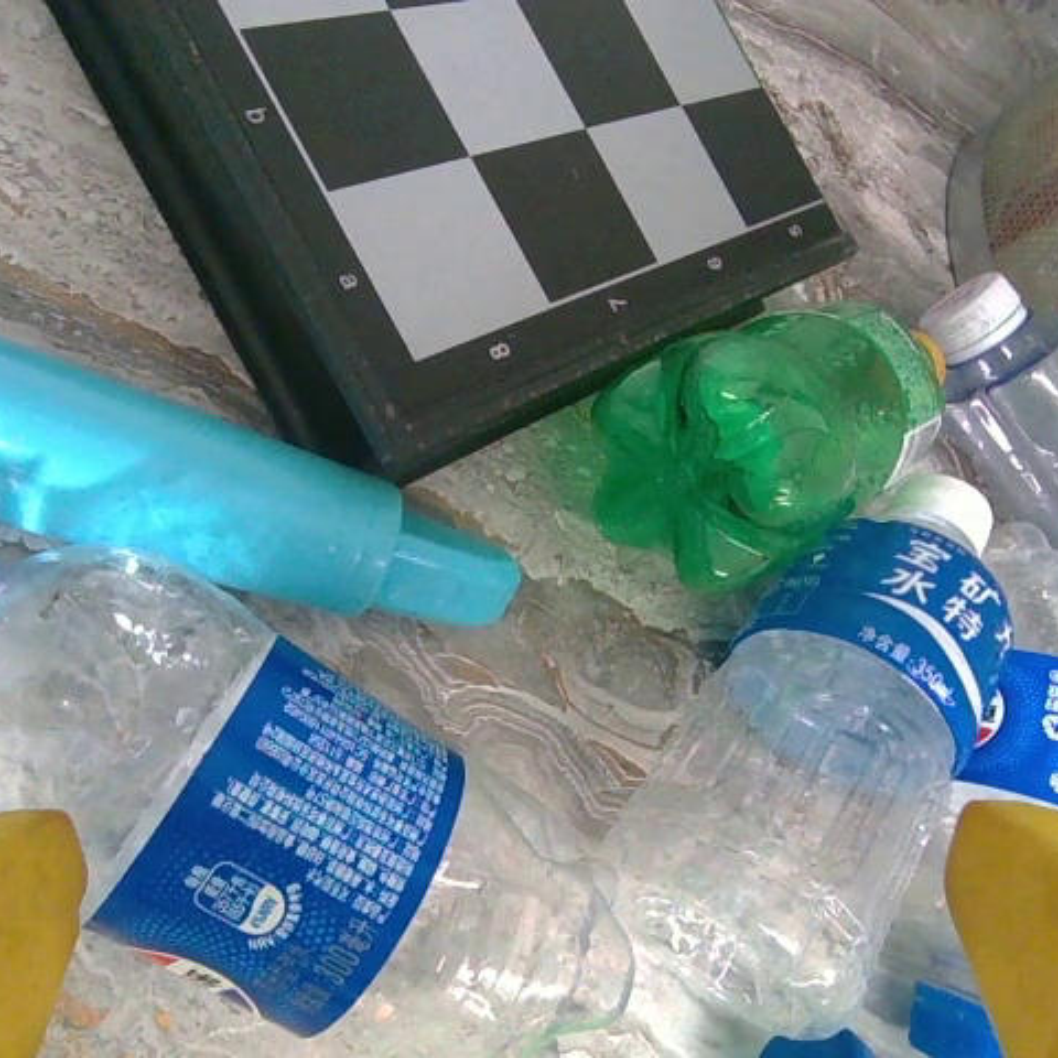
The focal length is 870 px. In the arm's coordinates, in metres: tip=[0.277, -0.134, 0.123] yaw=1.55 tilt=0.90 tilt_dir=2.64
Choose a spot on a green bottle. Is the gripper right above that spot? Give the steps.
Green bottle: pixel (752, 439)
Where the gripper would land: (350, 843)
Gap right in the image: about 0.082 m
Gap up in the image: about 0.083 m
Image right, in the arm's axes = (cos(yaw), sin(yaw)) = (cos(1.55), sin(1.55)) = (0.021, 1.000)
Image up, in the arm's axes = (-sin(yaw), cos(yaw)) = (-1.000, 0.021)
Move = gap right * image right + gap up * image up = 0.082 * (0.021, 1.000) + 0.083 * (-1.000, 0.021) = (-0.081, 0.084) m
Target = tip + move = (0.277, -0.134) + (-0.081, 0.084) = (0.196, -0.050) m
Distance to move = sqrt((-0.081)^2 + 0.084^2) = 0.117 m
Lined up (within 0.02 m)? 0.117 >= 0.02, so no
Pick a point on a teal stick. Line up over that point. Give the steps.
Teal stick: pixel (113, 466)
Where the gripper would land: (350, 843)
Gap right in the image: about -0.040 m
Gap up in the image: about 0.065 m
Image right, in the arm's axes = (cos(yaw), sin(yaw)) = (cos(1.55), sin(1.55)) = (0.021, 1.000)
Image up, in the arm's axes = (-sin(yaw), cos(yaw)) = (-1.000, 0.021)
Move = gap right * image right + gap up * image up = -0.040 * (0.021, 1.000) + 0.065 * (-1.000, 0.021) = (-0.066, -0.039) m
Target = tip + move = (0.277, -0.134) + (-0.066, -0.039) = (0.211, -0.173) m
Distance to move = sqrt((-0.066)^2 + (-0.039)^2) = 0.077 m
Already lined up (within 0.02 m)? 0.077 >= 0.02, so no
